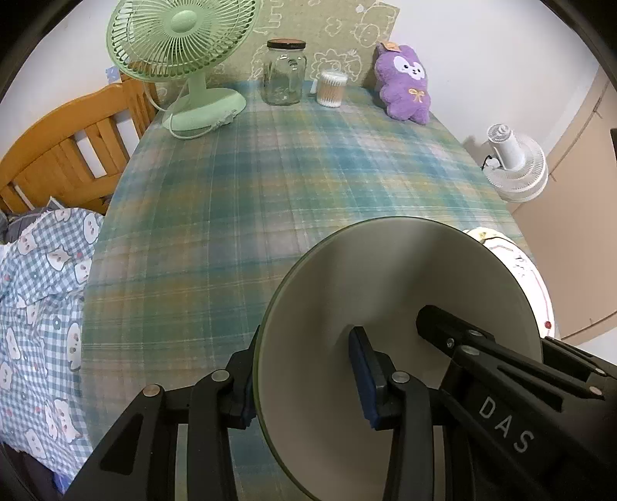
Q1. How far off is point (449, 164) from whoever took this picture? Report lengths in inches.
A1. 14.8

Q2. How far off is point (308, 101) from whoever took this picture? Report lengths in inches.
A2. 16.1

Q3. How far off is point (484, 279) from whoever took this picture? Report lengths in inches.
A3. 3.8

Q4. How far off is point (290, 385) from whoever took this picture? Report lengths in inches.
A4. 3.3

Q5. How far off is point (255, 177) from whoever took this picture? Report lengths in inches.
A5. 11.1

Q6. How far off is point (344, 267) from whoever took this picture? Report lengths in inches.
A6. 4.2

